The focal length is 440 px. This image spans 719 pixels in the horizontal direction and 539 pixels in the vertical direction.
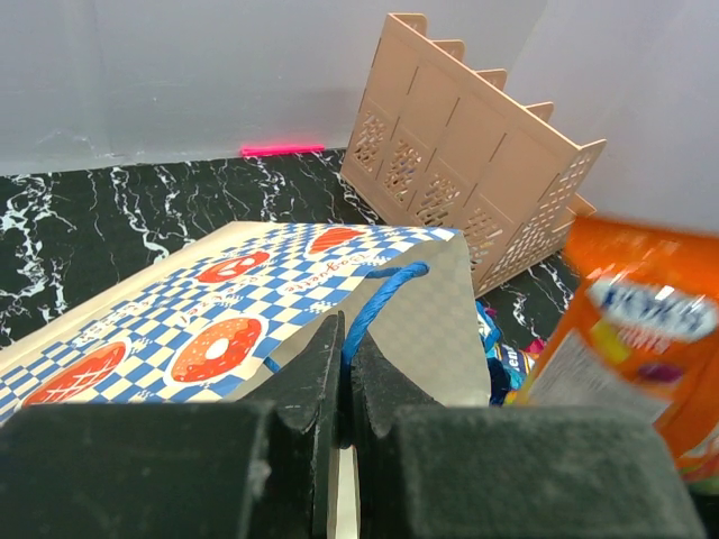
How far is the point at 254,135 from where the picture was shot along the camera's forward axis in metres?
0.753

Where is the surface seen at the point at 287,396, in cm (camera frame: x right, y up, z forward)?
(-1.2, -2.3, 8.2)

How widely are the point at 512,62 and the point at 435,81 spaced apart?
470 millimetres

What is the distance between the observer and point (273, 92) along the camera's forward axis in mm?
715

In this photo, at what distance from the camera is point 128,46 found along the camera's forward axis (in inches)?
22.34

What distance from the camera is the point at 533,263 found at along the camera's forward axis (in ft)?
2.468

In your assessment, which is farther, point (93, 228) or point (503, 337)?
point (503, 337)

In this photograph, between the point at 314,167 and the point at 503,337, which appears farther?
the point at 314,167

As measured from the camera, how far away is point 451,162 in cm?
59.0

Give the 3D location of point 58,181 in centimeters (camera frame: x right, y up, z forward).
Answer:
(-40.4, 12.6, 60.2)

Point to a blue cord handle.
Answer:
[383, 295]

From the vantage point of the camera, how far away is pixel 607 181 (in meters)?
0.797

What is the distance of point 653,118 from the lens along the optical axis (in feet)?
2.342

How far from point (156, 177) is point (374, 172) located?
33.6 cm

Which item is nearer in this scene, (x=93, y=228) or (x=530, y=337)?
(x=93, y=228)

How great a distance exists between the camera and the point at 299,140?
0.807 m

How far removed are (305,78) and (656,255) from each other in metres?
0.675

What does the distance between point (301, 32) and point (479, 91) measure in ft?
1.012
